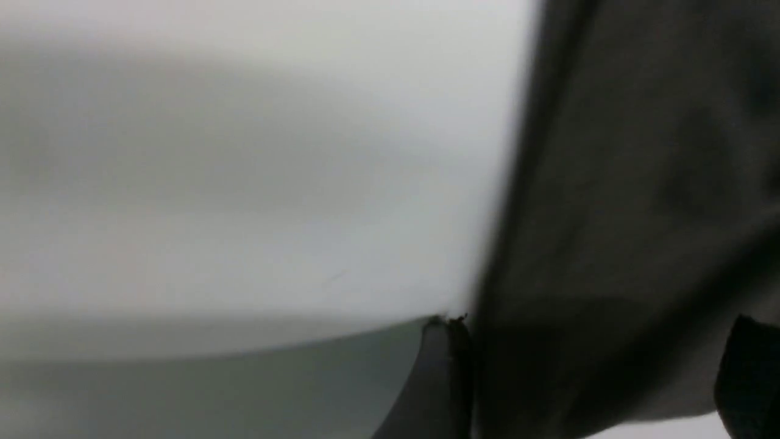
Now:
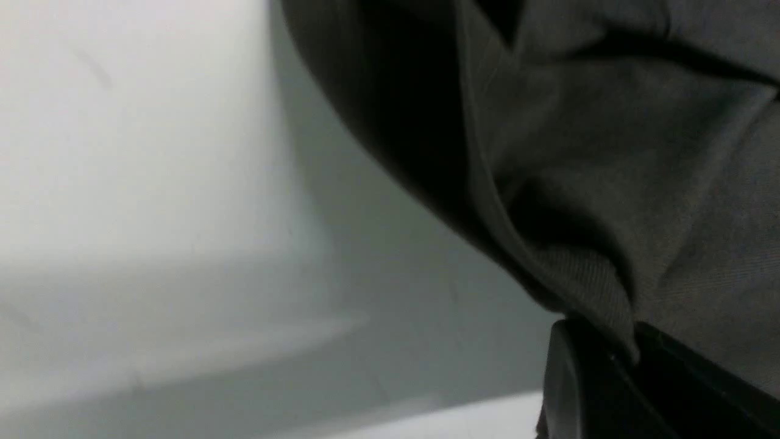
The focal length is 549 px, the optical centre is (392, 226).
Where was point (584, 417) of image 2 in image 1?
on the gripper
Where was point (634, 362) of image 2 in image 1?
on the gripper
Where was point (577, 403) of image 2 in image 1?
on the gripper
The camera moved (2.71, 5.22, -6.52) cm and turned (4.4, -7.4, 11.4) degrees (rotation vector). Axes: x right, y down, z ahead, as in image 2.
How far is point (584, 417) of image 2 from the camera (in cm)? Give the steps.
In image 1: it moves with the camera, so can't triangulate
Estimated depth ≈ 8.5 cm
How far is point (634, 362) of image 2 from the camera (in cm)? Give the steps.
In image 1: it moves with the camera, so can't triangulate
Estimated depth ≈ 10.0 cm
